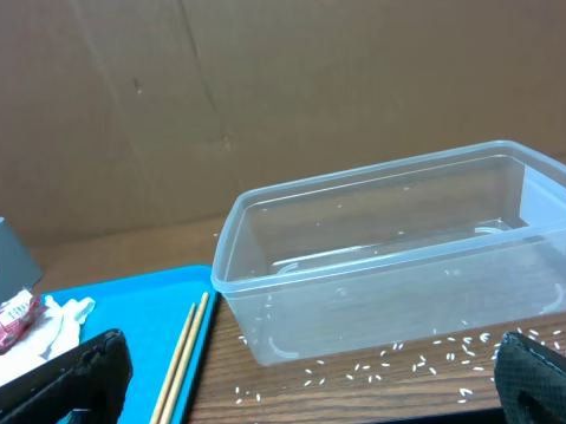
Quick check: fingertips to the teal tray near (x=144, y=301), along the approach axis, how far, in centimetres? Answer in JSON. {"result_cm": 30.2}
How far left/right must the TCP travel to sit in line with the teal tray near (x=144, y=301), in centimetres? Answer in JSON. Positive means right. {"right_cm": -20.3}
